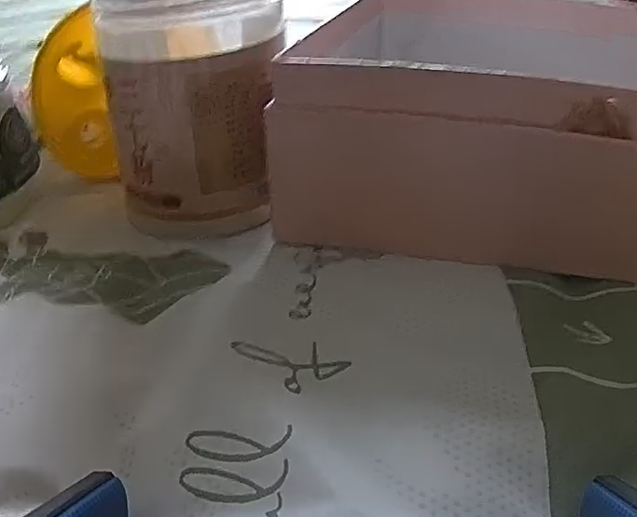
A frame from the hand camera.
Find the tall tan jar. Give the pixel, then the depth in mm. (x=194, y=110), 243 millimeters
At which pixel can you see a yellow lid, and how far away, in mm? (x=73, y=110), 300 millimeters
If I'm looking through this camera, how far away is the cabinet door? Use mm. no cabinet door in view
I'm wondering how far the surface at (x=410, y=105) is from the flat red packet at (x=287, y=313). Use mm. can't see any flat red packet
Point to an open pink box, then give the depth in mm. (x=548, y=175), 213 millimeters
